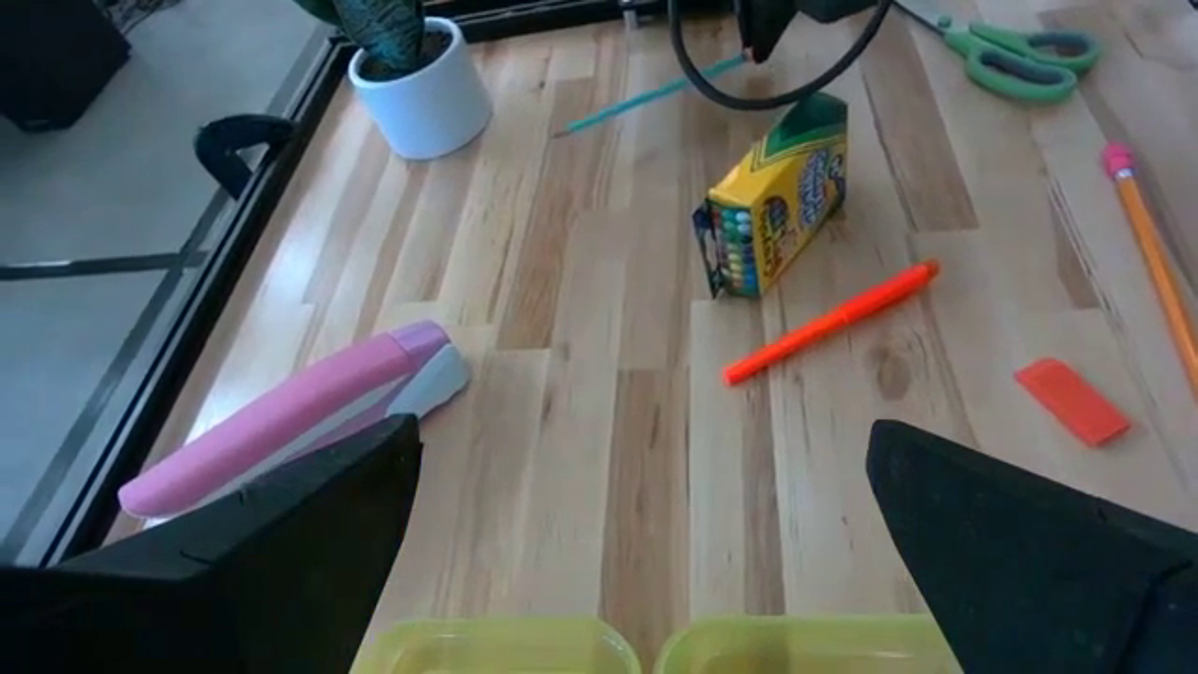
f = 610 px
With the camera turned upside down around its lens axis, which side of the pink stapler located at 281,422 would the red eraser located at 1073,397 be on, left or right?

left

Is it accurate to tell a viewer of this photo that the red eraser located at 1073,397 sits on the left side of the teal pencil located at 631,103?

no

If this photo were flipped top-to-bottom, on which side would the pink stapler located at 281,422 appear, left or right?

left

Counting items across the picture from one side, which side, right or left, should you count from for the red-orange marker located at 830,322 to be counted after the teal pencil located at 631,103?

left

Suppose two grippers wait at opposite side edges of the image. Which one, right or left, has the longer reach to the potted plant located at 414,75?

right

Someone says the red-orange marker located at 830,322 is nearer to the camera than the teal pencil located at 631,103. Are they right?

yes

